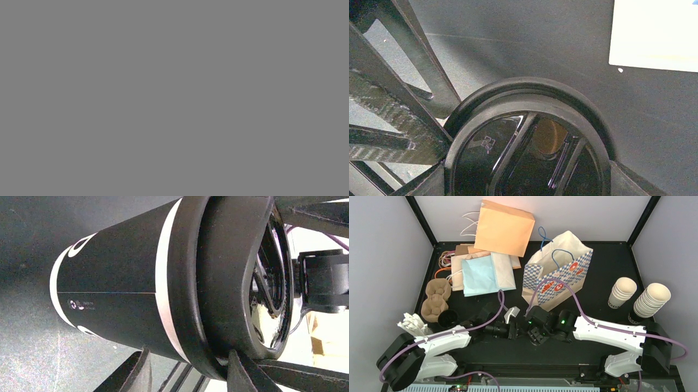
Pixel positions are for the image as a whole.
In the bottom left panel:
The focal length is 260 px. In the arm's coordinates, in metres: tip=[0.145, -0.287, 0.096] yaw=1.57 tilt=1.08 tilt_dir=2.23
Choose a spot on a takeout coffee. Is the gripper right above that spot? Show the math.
Takeout coffee: at (114, 287)
Spot straight below the gripper: (189, 365)
Error right in the image ≈ -0.014 m
Error up in the image ≈ 0.029 m
Image right, in the arm's axes = (cos(yaw), sin(yaw)) = (cos(1.57), sin(1.57)) = (0.001, 1.000)
Image up, in the arm's axes = (-sin(yaw), cos(yaw)) = (-1.000, 0.001)
Move = error right × image right + error up × image up = -0.014 × (0.001, 1.000) + 0.029 × (-1.000, 0.001) = (-0.029, -0.014) m
Target = tip + move = (0.145, -0.287) + (-0.029, -0.014) = (0.116, -0.301) m
Length of the move = √((-0.029)² + (-0.014)²) = 0.032 m
Lined up (within 0.02 m)? 0.032 ≥ 0.02, so no
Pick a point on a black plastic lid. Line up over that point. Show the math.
Black plastic lid: at (233, 268)
Spot straight below the gripper: (189, 365)
Error right in the image ≈ -0.009 m (measured parallel to the ground, though from here the point appears right of the landing spot)
Error up in the image ≈ 0.034 m
Image right, in the arm's axes = (cos(yaw), sin(yaw)) = (cos(1.57), sin(1.57)) = (0.001, 1.000)
Image up, in the arm's axes = (-sin(yaw), cos(yaw)) = (-1.000, 0.001)
Move = error right × image right + error up × image up = -0.009 × (0.001, 1.000) + 0.034 × (-1.000, 0.001) = (-0.034, -0.009) m
Target = tip + move = (0.145, -0.287) + (-0.034, -0.009) = (0.111, -0.296) m
Length of the move = √((-0.034)² + (-0.009)²) = 0.035 m
Lined up already (within 0.02 m)? 0.035 ≥ 0.02, so no
